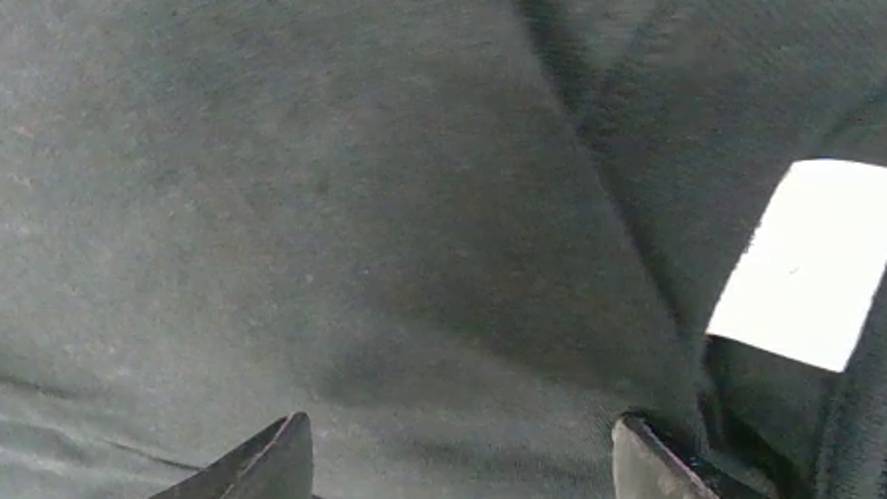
If the right side of the image is trimmed away right up to the gripper, is the small white tag at <802, 286> removed?
a. yes
b. no
Answer: a.
When listing objects in order starting from the image's right edge, does the small white tag at <802, 286> come after or before the gripper?
a. before
b. after
Answer: a.
